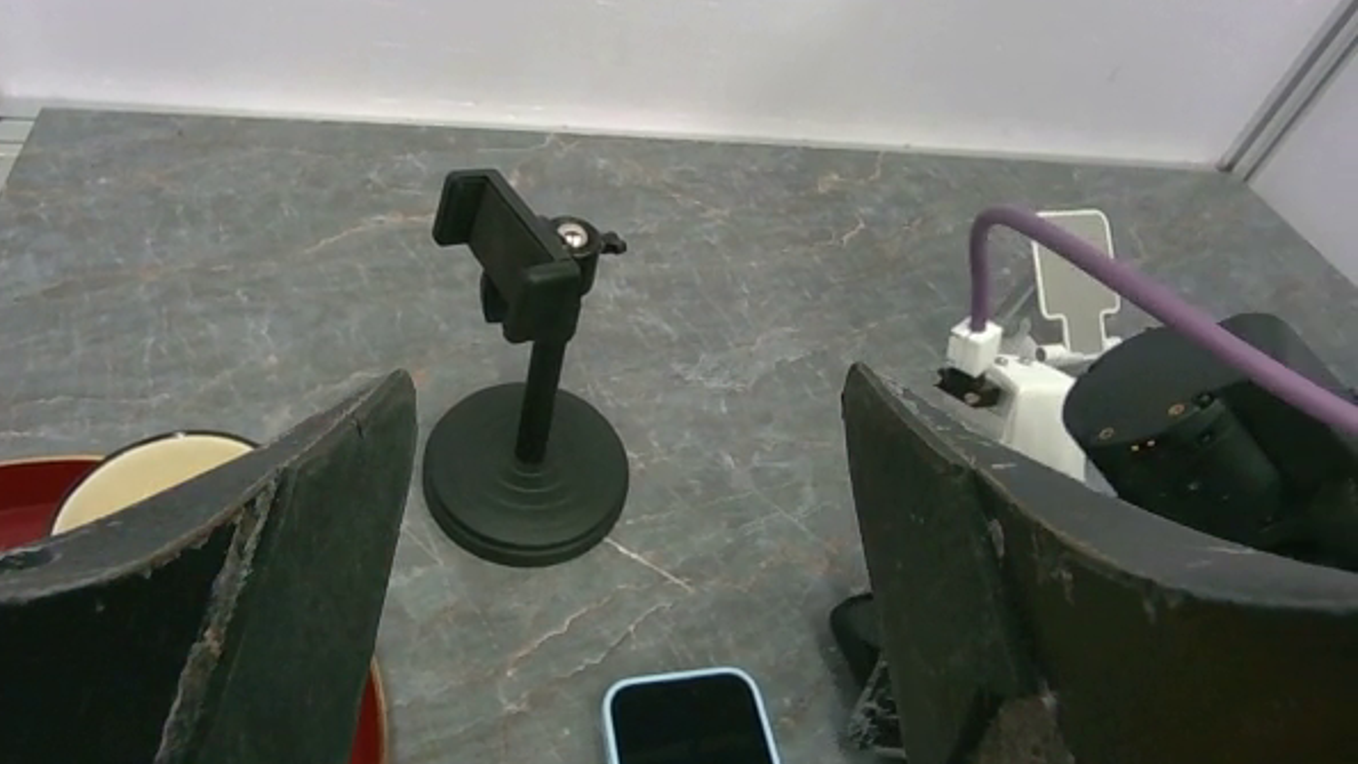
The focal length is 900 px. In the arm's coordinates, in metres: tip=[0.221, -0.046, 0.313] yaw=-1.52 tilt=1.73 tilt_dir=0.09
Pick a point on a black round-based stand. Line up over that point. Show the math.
Black round-based stand: pixel (513, 511)
Spot straight below the gripper: below the image
Gap right in the image ≈ -0.010 m
Gap up in the image ≈ 0.168 m
Image right, in the arm's axes = (cos(yaw), sin(yaw)) = (cos(-1.52), sin(-1.52)) = (0.051, -0.999)
Image up, in the arm's axes = (-sin(yaw), cos(yaw)) = (0.999, 0.051)
Move = gap right · image right + gap up · image up = -0.010 · (0.051, -0.999) + 0.168 · (0.999, 0.051) = (0.167, 0.019) m
Goal = tip + move = (0.221, -0.046) + (0.167, 0.019) = (0.388, -0.027) m
Distance to move = √(0.167² + 0.019²) = 0.168 m
Lined up already (within 0.02 m)? 0.168 ≥ 0.02, so no
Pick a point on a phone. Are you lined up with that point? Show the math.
Phone: pixel (689, 744)
Spot straight below the gripper: below the image
Gap right in the image ≈ 0.079 m
Gap up in the image ≈ 0.064 m
Image right, in the arm's axes = (cos(yaw), sin(yaw)) = (cos(-1.52), sin(-1.52)) = (0.051, -0.999)
Image up, in the arm's axes = (-sin(yaw), cos(yaw)) = (0.999, 0.051)
Move = gap right · image right + gap up · image up = 0.079 · (0.051, -0.999) + 0.064 · (0.999, 0.051) = (0.068, -0.076) m
Goal = tip + move = (0.221, -0.046) + (0.068, -0.076) = (0.289, -0.122) m
Distance to move = √(0.068² + (-0.076)²) = 0.102 m
Lined up (within 0.02 m)? 0.102 ≥ 0.02, so no
